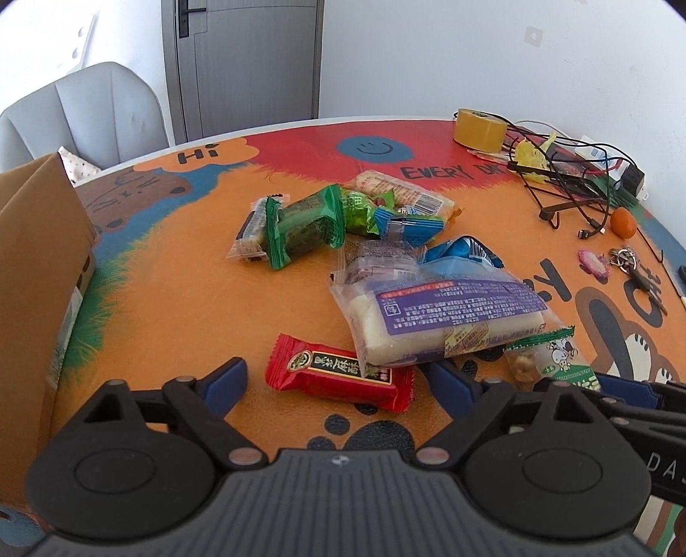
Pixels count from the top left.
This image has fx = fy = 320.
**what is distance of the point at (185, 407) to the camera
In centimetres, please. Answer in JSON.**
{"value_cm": 7.6}

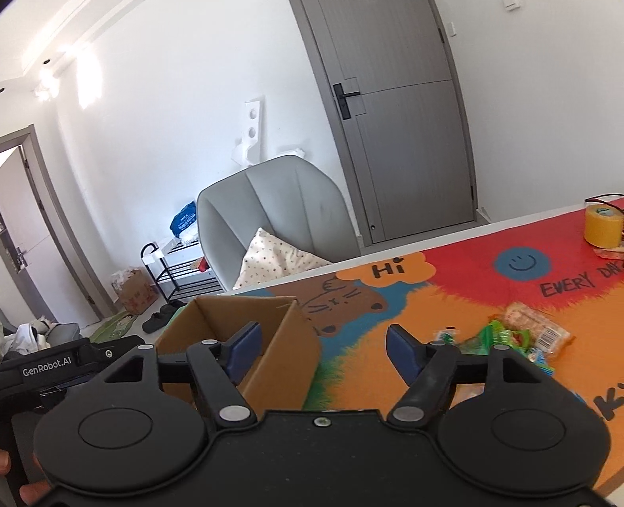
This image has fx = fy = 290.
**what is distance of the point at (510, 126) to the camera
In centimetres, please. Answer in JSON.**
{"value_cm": 107.5}

